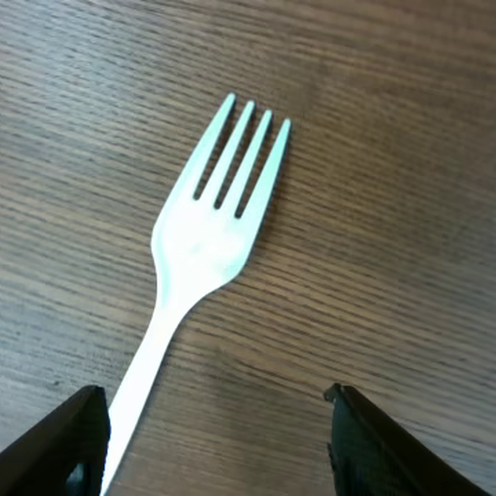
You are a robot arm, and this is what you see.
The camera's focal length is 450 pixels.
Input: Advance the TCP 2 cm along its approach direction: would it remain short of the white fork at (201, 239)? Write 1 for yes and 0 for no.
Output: 1
